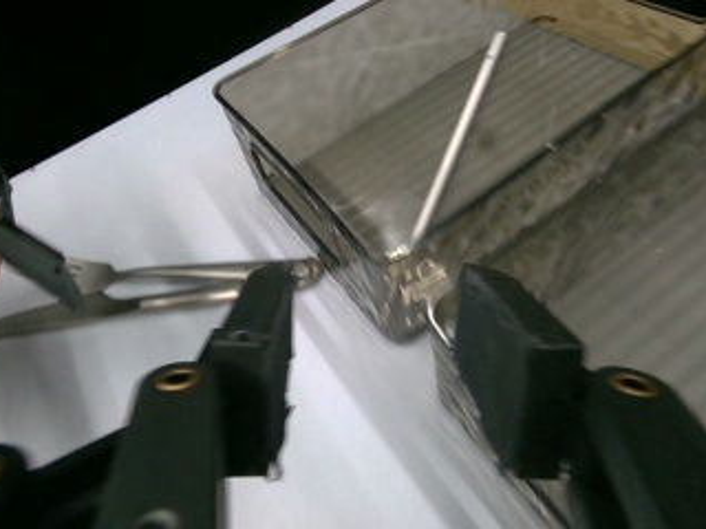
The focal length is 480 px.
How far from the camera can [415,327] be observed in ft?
0.752

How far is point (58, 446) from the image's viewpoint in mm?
237

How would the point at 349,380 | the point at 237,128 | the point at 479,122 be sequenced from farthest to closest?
the point at 479,122 → the point at 237,128 → the point at 349,380

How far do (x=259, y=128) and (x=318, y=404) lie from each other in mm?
167

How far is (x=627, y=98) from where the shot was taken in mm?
201

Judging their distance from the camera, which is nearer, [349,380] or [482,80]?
[349,380]

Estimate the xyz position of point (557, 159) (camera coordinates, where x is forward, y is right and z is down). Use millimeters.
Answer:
(194, 81, -42)

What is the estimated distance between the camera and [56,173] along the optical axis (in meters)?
0.372

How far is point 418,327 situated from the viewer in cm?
23.0

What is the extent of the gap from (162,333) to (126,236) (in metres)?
0.089

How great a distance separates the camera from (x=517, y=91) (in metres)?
0.323

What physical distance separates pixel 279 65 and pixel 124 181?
0.527ft

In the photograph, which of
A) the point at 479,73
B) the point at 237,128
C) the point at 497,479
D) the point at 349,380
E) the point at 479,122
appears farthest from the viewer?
the point at 479,73

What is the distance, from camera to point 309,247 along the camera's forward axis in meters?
0.278

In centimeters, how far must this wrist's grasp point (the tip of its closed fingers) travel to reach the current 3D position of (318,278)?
15.5

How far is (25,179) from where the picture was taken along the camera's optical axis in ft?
1.232

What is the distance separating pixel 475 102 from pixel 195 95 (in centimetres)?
23.0

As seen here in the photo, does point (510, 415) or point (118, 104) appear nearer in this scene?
point (510, 415)

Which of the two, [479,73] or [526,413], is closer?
[526,413]

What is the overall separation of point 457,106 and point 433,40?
0.048 meters

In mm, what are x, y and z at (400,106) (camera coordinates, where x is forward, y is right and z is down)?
(335, 33, -110)

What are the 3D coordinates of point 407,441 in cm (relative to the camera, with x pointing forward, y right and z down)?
(21.0, 2.3, 7.7)

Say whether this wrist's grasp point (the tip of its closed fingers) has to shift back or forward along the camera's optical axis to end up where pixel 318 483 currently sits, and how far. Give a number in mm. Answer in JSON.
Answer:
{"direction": "forward", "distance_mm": 94}

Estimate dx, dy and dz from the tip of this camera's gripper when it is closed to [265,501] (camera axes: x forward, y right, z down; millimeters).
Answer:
(94, -41, 97)

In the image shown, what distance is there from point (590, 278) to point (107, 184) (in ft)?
1.082

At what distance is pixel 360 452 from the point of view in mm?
211

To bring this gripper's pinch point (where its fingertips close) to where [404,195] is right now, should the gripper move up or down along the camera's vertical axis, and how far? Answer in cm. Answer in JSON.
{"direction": "up", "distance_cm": 4.8}
